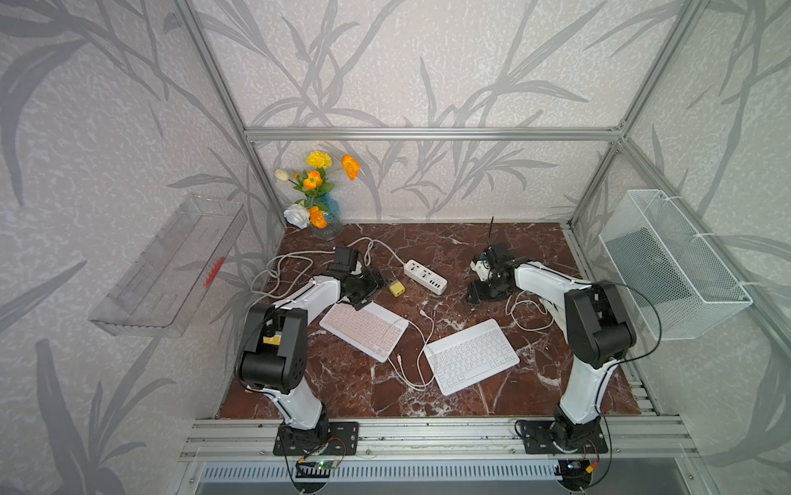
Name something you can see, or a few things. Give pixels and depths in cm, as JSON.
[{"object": "pink keyboard charging cable", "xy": [421, 389], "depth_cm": 82.1}, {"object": "white wireless keyboard", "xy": [466, 357], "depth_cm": 87.8}, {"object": "white wire mesh basket", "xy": [693, 297], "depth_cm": 60.3}, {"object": "aluminium front rail", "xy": [205, 439], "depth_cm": 76.6}, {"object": "flower bouquet in vase", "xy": [319, 212], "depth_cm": 90.1}]
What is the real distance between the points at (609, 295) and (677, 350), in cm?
46.3
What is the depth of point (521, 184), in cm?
115.0
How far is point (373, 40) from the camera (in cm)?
78.8
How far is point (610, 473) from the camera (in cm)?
69.9
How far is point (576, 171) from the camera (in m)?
1.104
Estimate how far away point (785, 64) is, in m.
0.562
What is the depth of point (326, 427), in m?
0.678
